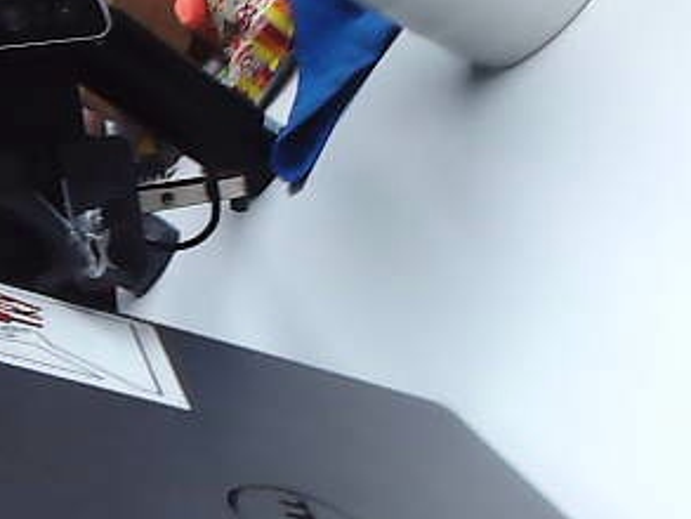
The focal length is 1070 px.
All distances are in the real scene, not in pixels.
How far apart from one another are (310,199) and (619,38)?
0.817 ft

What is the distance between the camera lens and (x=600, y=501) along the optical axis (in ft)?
1.148

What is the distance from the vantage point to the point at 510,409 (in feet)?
1.356

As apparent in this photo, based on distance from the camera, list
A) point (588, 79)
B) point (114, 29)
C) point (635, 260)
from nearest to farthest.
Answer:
point (635, 260)
point (588, 79)
point (114, 29)

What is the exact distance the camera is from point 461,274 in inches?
19.43

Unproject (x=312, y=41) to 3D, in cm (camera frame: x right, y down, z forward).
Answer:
(-2.3, -15.2, 74.4)

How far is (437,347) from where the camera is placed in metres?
0.477

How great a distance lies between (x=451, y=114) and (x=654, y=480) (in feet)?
0.947

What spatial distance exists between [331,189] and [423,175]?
10.5 centimetres

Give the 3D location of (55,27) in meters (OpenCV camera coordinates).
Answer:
(-0.112, -0.089, 0.406)

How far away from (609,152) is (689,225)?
0.070 metres

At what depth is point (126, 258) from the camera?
1.275 ft

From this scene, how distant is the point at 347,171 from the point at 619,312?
0.290 metres

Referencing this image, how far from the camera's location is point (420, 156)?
1.923 feet

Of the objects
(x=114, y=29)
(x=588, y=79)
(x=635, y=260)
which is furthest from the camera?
(x=114, y=29)

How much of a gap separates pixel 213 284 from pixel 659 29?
14.88 inches

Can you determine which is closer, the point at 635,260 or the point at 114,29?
the point at 635,260

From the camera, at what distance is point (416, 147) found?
0.599 m

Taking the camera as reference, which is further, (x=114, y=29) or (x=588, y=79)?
(x=114, y=29)

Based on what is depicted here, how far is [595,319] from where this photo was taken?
404 millimetres

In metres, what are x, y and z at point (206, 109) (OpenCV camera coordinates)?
(-0.089, -0.096, 0.681)

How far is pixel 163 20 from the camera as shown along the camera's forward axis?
88.8 cm
